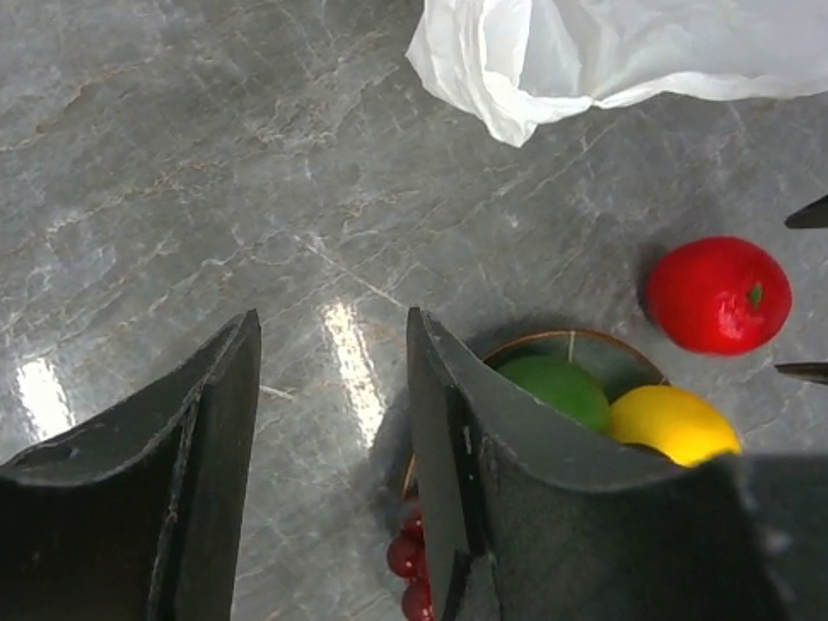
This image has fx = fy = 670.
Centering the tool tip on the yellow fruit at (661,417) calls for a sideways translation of 182 mm right.
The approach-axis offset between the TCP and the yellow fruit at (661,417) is 81 mm.
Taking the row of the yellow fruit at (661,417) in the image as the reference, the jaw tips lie above it.
